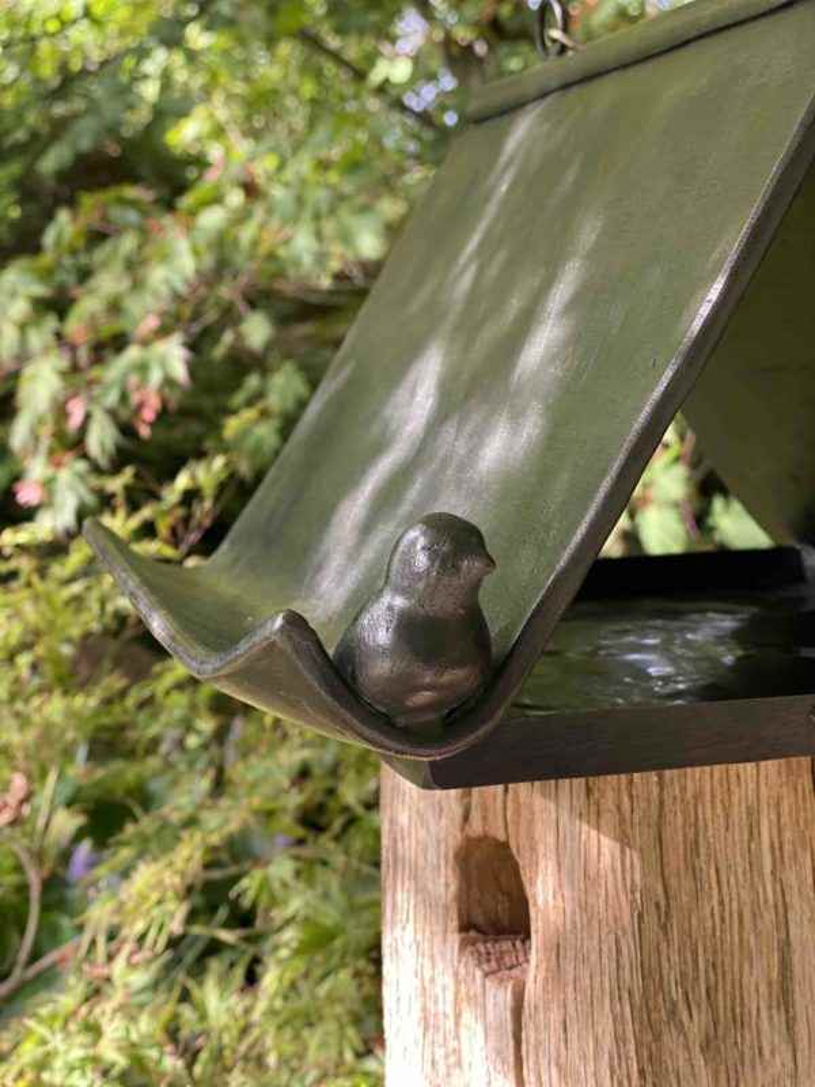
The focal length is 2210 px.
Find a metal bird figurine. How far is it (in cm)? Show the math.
Location: (424, 625)
Endpoints: (394, 720), (457, 517)
Apparent span = sqrt((457 - 394)**2 + (720 - 517)**2) = 213 px
Physical span ~ 5.3 cm
Depth = focal length * physical span / apparent span = 2210 * 5.3 / 213 = 55.0 cm
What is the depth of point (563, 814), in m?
0.725
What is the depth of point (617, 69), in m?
0.743
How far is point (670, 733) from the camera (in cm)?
62.9
